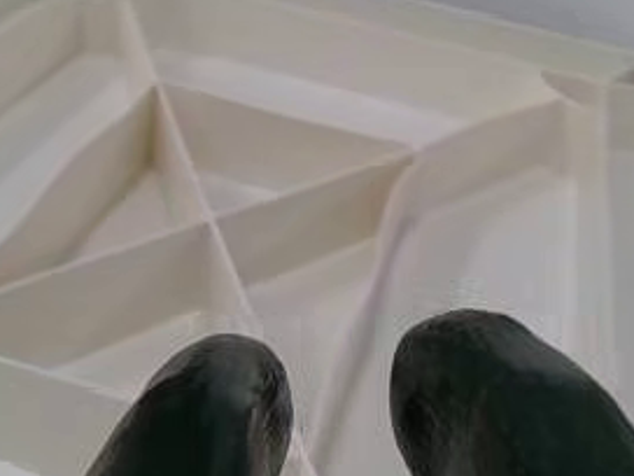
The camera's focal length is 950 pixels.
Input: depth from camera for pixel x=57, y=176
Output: 10.6 inches
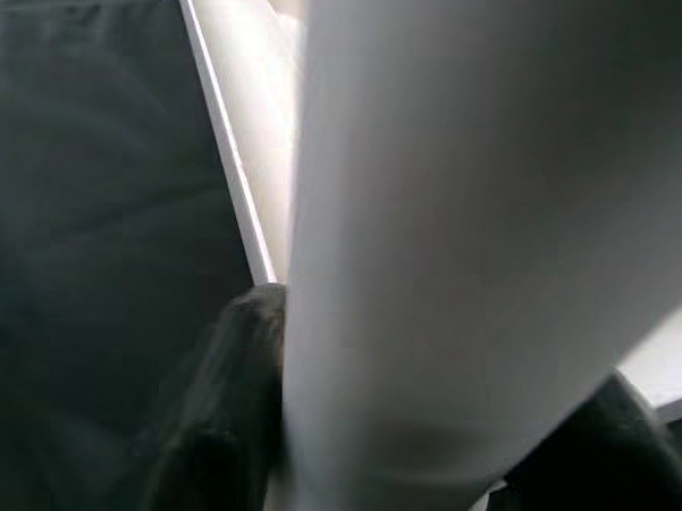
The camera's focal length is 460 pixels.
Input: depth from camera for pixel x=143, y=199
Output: 10.2 inches
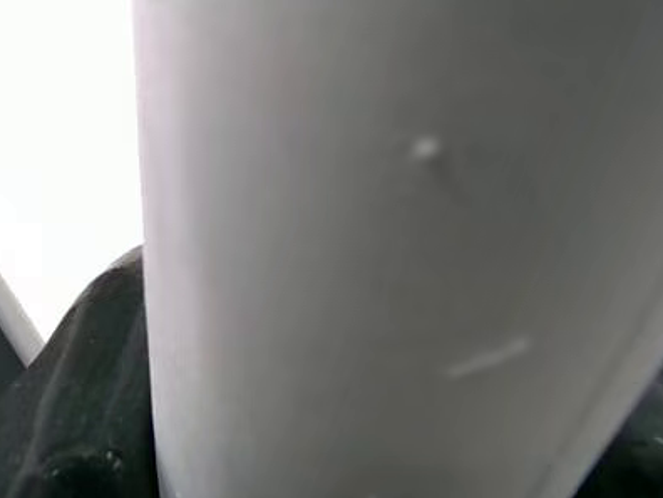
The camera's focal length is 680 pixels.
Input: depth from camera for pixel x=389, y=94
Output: 1.9 inches
